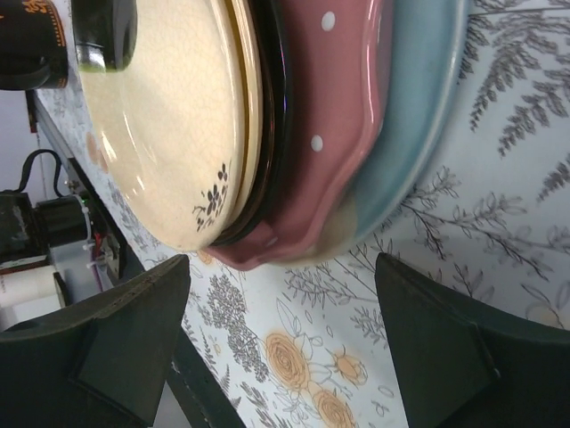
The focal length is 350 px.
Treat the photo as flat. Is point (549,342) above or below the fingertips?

below

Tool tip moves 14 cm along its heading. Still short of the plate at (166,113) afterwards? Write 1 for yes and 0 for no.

0

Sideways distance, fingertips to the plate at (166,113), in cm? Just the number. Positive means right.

-5.8

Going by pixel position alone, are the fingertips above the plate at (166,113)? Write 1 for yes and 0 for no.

0

